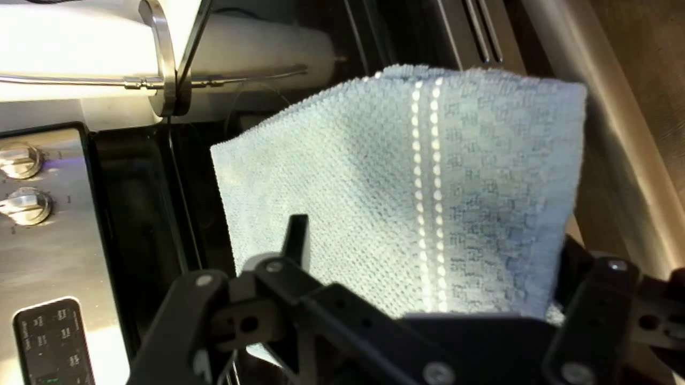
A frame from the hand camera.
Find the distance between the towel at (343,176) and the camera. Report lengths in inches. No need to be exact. ~9 in
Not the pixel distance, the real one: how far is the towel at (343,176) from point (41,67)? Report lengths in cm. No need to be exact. ~47 cm
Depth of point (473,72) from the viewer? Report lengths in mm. ~164 mm
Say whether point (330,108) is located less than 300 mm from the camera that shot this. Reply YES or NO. YES
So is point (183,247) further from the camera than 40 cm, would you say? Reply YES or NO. YES
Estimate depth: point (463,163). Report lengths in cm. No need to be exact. ~16 cm
